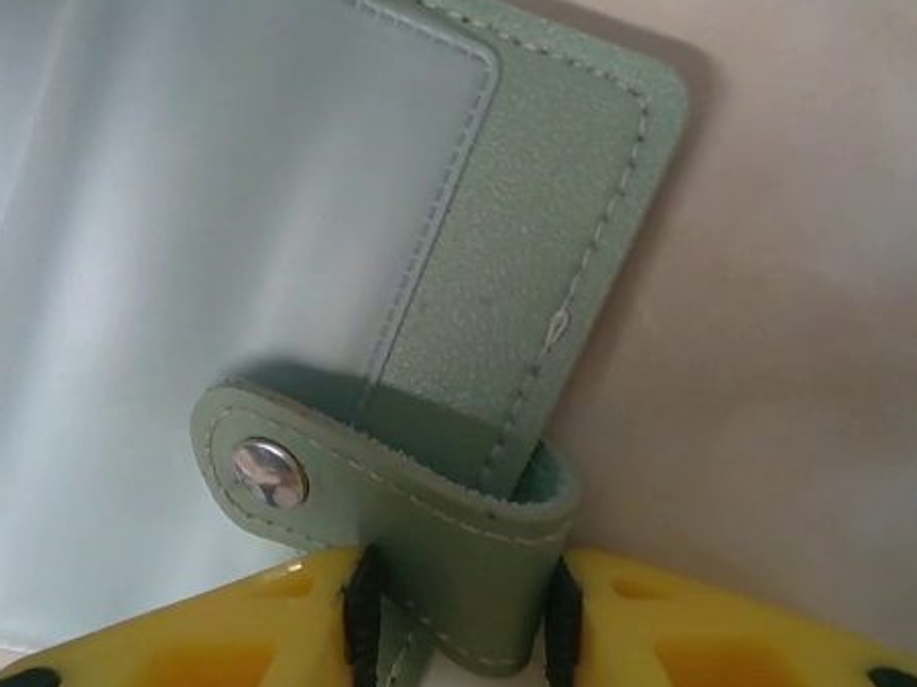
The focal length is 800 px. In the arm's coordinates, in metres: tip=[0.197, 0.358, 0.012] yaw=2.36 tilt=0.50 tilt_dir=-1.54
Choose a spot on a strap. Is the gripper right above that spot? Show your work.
Strap: pixel (470, 557)
Going straight down, the gripper lands at: (465, 585)
Gap right in the image: about 0.005 m
Gap up in the image: about 0.008 m
Image right, in the arm's axes = (cos(yaw), sin(yaw)) = (cos(2.36), sin(2.36)) = (-0.710, 0.704)
Image up, in the arm's axes = (-sin(yaw), cos(yaw)) = (-0.704, -0.710)
Move = gap right * image right + gap up * image up = 0.005 * (-0.710, 0.704) + 0.008 * (-0.704, -0.710) = (-0.009, -0.002) m
Target = tip + move = (0.197, 0.358) + (-0.009, -0.002) = (0.188, 0.356) m
Length of the move = sqrt((-0.009)^2 + (-0.002)^2) = 0.009 m
Lined up (within 0.02 m)? 0.009 < 0.02, so yes
